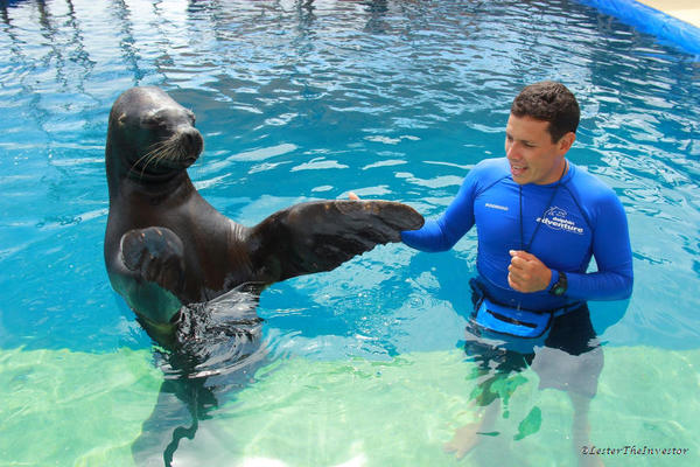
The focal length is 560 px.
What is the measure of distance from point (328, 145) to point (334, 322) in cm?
283

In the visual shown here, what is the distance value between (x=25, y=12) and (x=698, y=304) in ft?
46.5

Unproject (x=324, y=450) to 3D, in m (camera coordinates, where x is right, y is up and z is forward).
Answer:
(-0.13, -1.09, 2.83)

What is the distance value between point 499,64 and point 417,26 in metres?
3.42

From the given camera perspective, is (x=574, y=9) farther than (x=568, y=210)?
Yes

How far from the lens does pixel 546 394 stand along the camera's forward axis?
316 cm

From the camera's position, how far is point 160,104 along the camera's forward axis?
282 cm

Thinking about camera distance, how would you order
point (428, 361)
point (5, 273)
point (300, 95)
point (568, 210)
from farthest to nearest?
point (300, 95)
point (5, 273)
point (428, 361)
point (568, 210)

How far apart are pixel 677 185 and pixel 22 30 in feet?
38.2

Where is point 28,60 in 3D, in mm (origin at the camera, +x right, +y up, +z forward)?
(-5182, 2793, 9094)

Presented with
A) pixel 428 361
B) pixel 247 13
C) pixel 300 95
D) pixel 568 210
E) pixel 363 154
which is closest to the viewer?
pixel 568 210

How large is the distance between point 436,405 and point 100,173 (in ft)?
13.2

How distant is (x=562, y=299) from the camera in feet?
9.57

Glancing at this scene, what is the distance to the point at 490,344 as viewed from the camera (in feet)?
9.96

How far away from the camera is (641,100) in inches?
303

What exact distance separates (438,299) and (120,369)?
6.89ft

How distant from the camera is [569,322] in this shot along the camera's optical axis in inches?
115

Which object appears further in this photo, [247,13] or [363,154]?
[247,13]

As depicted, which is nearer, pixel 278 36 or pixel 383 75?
pixel 383 75

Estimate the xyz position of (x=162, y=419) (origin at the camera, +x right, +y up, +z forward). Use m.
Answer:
(-0.99, -0.98, 2.98)

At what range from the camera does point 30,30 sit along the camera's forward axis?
11117 mm

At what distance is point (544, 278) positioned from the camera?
8.43ft

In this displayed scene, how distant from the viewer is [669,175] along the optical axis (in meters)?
5.54
